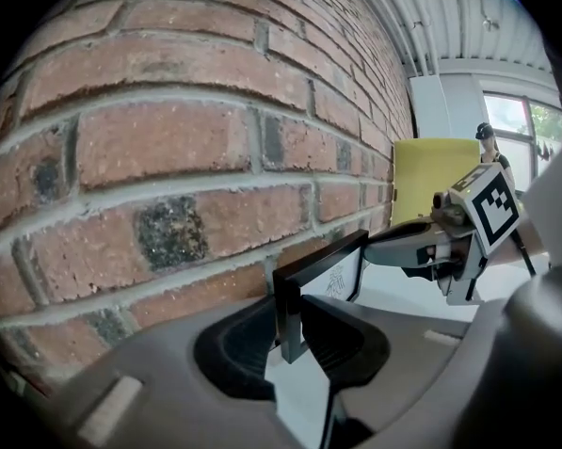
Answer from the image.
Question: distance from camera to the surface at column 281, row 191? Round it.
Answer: 12 centimeters

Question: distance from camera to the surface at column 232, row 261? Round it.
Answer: 10 centimeters

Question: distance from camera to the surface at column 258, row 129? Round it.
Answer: 9 centimeters

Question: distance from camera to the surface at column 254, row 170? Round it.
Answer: 10 centimeters

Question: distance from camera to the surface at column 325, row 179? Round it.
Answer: 15 centimeters

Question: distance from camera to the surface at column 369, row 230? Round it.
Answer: 27 centimeters

